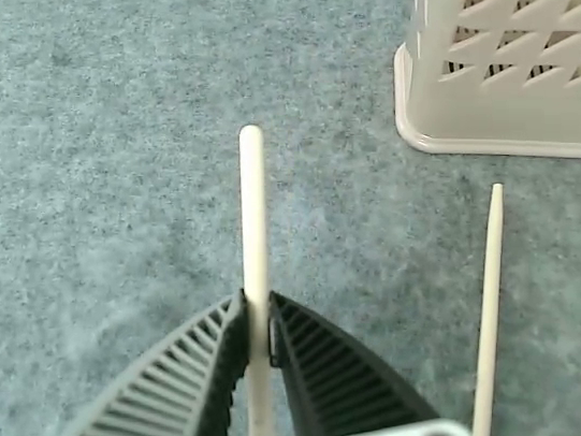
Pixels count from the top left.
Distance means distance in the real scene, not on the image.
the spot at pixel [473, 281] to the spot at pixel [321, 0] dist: 7.0 in.
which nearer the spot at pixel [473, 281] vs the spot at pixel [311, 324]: The spot at pixel [311, 324].
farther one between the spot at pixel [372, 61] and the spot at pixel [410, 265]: The spot at pixel [372, 61].
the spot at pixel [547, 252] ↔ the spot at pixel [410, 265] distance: 2.2 in.
